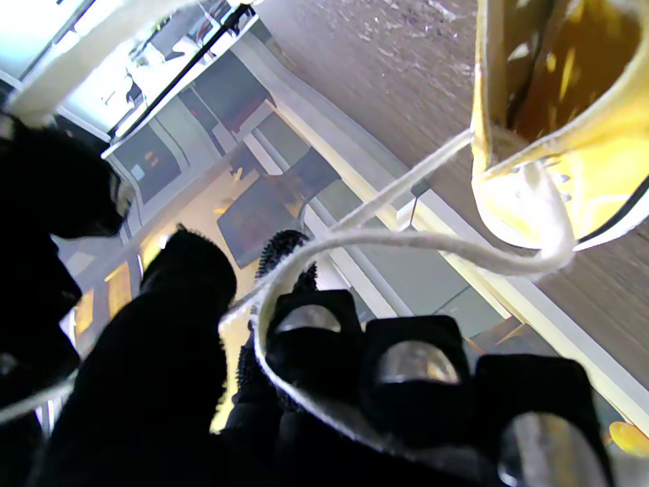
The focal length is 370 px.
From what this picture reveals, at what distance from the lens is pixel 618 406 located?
1.133 feet

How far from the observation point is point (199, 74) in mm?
1049

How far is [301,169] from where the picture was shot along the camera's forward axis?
716 millimetres

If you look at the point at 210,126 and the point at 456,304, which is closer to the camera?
the point at 456,304

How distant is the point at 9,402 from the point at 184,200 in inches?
31.34

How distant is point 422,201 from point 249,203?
13.65 inches

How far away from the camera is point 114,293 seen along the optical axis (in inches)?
32.38

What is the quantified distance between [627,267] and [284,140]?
65.3cm

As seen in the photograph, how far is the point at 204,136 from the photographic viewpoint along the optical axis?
2.985 feet

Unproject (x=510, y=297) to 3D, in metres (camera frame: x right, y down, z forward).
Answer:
(0.232, 0.068, 0.443)

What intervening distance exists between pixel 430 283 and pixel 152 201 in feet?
2.29

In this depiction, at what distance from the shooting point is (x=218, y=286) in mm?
79

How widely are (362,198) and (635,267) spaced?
0.43m

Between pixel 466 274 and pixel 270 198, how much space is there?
397 mm

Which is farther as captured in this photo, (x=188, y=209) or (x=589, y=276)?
(x=188, y=209)

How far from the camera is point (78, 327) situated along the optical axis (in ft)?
2.74

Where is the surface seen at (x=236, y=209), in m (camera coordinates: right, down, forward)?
(-0.174, -0.067, 0.752)

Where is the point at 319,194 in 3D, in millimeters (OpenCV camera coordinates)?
(-8, -86, 667)

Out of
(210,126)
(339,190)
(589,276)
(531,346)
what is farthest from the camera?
(210,126)

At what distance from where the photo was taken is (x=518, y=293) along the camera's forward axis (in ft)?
1.42

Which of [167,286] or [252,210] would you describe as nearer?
[167,286]

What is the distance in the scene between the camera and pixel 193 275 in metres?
0.08

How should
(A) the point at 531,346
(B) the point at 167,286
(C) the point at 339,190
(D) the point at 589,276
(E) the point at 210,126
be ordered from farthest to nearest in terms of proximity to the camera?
(E) the point at 210,126, (C) the point at 339,190, (A) the point at 531,346, (D) the point at 589,276, (B) the point at 167,286
